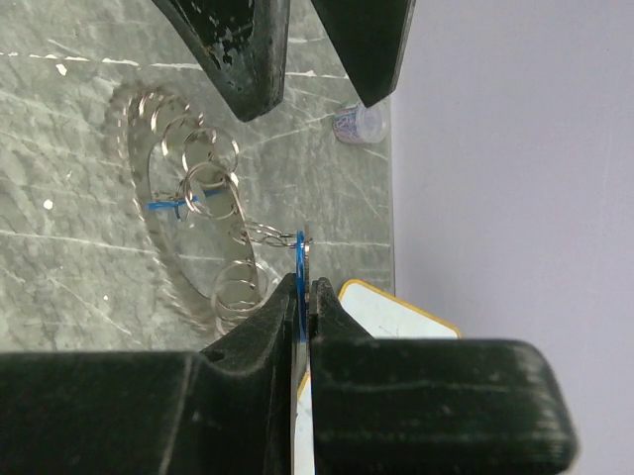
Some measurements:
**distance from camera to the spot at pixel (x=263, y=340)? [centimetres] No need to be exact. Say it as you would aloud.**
Eight centimetres

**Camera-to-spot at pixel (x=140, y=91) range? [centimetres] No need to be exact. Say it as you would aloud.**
Thirty-six centimetres

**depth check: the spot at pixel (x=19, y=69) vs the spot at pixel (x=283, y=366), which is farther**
The spot at pixel (x=19, y=69)

